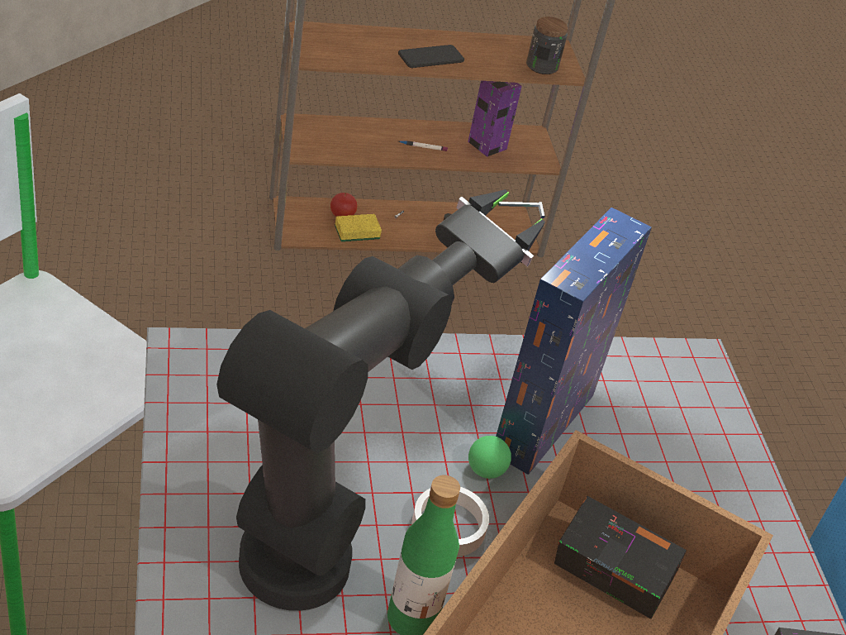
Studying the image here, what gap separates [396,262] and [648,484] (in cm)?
187.6

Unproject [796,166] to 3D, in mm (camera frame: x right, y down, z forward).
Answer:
(1185, -478, 3969)

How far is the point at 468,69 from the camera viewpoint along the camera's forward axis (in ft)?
9.955

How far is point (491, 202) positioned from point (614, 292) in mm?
199

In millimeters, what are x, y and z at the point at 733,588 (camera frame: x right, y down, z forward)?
(376, 328, 1516)

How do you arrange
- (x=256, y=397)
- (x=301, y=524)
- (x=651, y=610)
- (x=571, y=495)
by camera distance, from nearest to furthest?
(x=256, y=397)
(x=301, y=524)
(x=651, y=610)
(x=571, y=495)

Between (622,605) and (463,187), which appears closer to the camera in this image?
(622,605)

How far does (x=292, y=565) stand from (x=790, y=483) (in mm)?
1835

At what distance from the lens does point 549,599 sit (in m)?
1.480

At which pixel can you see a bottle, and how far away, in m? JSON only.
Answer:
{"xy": [426, 561], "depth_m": 1.323}

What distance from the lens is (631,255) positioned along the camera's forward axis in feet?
5.022

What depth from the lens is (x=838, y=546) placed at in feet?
7.237

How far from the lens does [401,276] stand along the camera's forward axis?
1475 mm

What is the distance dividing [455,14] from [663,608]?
3199 millimetres

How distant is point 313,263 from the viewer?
3.257 metres

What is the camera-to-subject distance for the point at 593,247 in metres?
1.503

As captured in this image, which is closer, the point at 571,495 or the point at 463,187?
the point at 571,495

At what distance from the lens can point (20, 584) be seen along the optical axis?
2.159 m
